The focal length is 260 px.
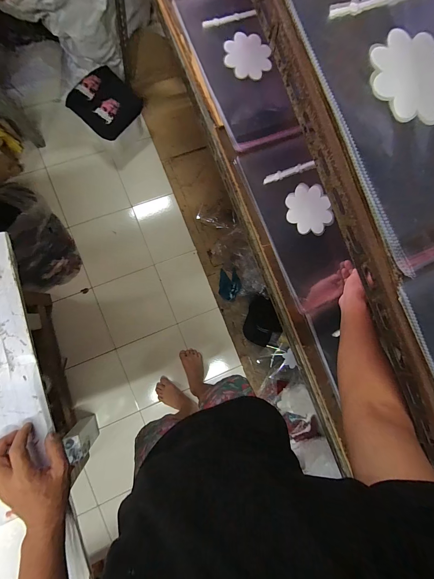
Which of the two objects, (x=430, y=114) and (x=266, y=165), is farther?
(x=266, y=165)

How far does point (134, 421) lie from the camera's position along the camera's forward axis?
1.22 m

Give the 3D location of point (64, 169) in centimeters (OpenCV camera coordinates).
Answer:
(-71.8, -56.1, 123.7)

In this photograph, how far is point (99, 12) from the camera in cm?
94.5

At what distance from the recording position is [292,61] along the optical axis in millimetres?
320

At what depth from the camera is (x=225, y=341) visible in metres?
1.29

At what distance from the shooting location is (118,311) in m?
1.26

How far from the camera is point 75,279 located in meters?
1.20

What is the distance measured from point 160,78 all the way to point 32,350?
1.36m

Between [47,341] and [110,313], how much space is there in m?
0.28

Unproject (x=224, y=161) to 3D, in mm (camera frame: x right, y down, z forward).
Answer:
(18, -306, 629)

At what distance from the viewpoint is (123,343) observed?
4.057 feet

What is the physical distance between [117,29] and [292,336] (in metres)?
1.36

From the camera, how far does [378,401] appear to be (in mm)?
357

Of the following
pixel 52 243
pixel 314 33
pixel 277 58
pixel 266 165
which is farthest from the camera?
pixel 52 243

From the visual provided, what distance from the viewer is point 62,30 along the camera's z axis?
101.7 centimetres

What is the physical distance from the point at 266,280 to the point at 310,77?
15.41 inches

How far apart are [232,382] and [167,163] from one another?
106.7 centimetres

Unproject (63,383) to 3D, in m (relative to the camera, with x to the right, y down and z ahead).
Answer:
(-0.650, 0.396, 1.116)

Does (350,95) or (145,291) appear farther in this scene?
(145,291)

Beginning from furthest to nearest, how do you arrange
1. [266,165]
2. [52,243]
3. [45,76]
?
[45,76] → [52,243] → [266,165]

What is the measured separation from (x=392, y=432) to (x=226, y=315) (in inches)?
39.09
